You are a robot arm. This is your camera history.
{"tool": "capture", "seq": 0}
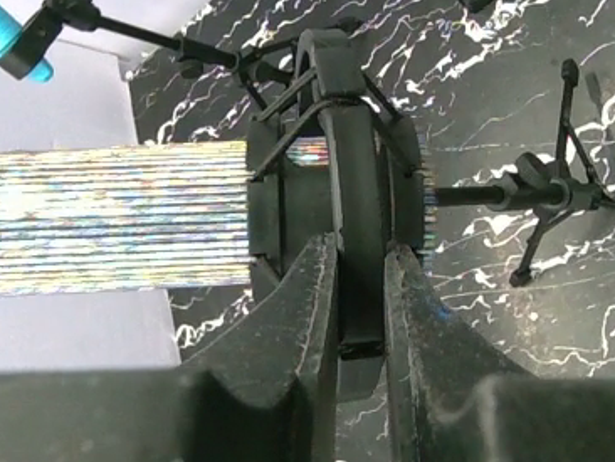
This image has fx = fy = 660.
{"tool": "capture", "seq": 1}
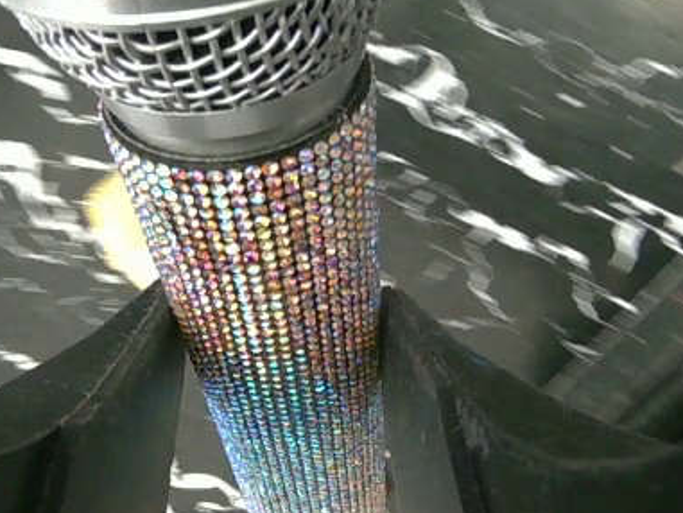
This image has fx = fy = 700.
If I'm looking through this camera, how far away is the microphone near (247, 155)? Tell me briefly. Estimated at 92 millimeters.
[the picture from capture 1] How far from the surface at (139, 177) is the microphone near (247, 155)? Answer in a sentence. I get 18 millimeters.
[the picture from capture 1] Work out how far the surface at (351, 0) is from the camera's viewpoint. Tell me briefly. 79 millimeters or so.
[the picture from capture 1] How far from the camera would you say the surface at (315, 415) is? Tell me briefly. Approximately 136 millimeters.
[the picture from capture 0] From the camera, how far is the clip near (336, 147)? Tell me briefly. Approximately 141 millimeters.
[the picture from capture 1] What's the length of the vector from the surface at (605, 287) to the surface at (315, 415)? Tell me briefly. About 219 millimeters apart.
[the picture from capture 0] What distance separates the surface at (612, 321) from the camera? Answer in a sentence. The camera is 476 millimeters from the surface at (612, 321).
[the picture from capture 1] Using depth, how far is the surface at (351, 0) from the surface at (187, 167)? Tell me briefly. About 31 millimeters, straight-line.
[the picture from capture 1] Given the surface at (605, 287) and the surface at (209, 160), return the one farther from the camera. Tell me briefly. The surface at (605, 287).
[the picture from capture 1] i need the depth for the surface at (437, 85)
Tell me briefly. About 286 millimeters from the camera.
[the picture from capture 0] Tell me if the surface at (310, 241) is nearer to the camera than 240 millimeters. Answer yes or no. yes
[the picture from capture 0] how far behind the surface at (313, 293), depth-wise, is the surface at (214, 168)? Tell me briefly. Looks like 48 millimeters.
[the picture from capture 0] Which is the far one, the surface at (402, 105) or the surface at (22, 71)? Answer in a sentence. I think the surface at (402, 105).
